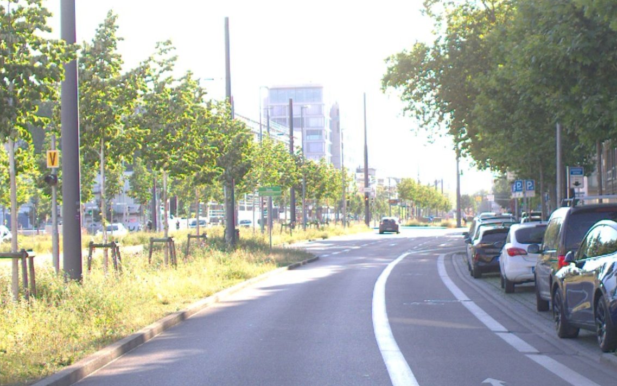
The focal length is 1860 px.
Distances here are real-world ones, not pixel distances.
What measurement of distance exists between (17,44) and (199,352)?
6.80 metres

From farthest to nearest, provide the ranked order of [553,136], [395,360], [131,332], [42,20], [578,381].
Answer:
[553,136], [42,20], [131,332], [395,360], [578,381]

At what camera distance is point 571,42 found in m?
38.6

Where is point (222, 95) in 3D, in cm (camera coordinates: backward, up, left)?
(-5947, 308, 275)

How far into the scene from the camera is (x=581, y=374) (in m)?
19.2

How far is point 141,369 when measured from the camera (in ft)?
63.3

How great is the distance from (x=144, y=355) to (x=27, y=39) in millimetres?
7171

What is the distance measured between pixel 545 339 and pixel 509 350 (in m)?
2.30

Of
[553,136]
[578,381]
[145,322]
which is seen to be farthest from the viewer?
[553,136]

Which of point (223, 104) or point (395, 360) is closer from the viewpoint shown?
point (395, 360)

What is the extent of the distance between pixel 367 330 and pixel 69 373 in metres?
10.5

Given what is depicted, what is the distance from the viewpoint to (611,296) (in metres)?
22.9

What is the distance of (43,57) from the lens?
88.9 ft

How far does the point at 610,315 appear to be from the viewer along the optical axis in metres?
22.9

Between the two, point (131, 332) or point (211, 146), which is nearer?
point (131, 332)

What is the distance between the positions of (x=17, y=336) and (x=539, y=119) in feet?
130

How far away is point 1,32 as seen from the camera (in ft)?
87.0

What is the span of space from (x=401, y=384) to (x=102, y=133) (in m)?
21.3

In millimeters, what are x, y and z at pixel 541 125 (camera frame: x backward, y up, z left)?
(-58004, 2085, -7272)

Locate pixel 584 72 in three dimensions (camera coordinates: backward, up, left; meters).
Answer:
(-38.61, 2.48, -5.74)

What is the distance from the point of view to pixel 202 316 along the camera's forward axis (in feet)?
97.4

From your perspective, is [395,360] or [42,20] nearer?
[395,360]

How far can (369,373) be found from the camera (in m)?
19.0
